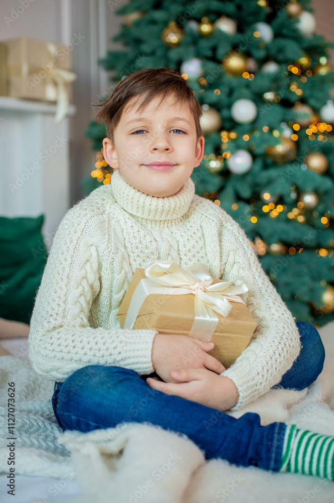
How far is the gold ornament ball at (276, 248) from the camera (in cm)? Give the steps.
Edge pixels: (268, 248), (282, 248)
True span: about 6.8 cm
Span in the image = 282 - 268 = 14 px
Focal length: about 440 px
Depth = focal length * true span / span in the image = 440 * 6.8 / 14 = 213.7 cm
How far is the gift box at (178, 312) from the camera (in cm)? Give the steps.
Edge pixels: (130, 283), (254, 331)
True span: about 25.4 cm
Span in the image = sqrt((254 - 130)^2 + (331 - 283)^2) = 133 px
Depth = focal length * true span / span in the image = 440 * 25.4 / 133 = 84.0 cm
